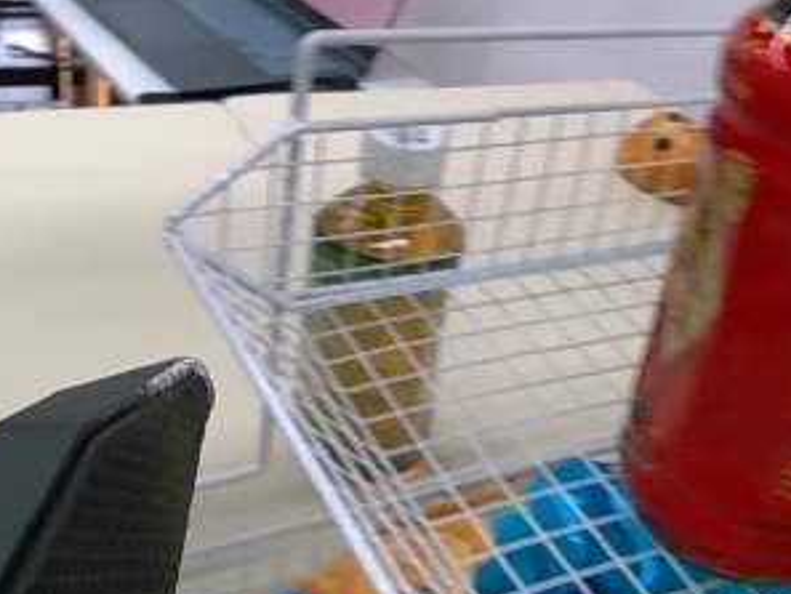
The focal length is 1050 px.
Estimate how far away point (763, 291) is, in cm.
20.5
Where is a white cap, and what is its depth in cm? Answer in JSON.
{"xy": [403, 155], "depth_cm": 38.1}
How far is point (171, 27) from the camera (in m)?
1.094
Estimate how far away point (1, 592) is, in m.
0.062
